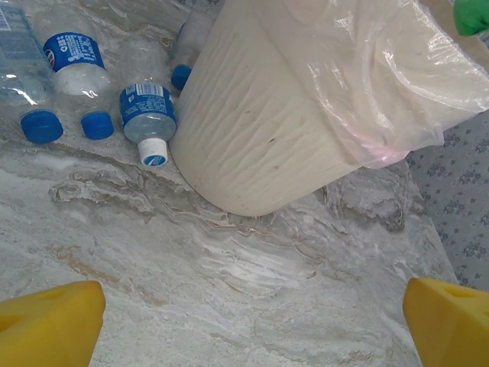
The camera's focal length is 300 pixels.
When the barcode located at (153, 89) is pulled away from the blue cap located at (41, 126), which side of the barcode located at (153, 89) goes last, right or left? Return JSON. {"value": "left"}
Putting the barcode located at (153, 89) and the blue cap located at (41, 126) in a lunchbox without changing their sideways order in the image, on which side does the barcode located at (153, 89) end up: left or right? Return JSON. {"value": "right"}
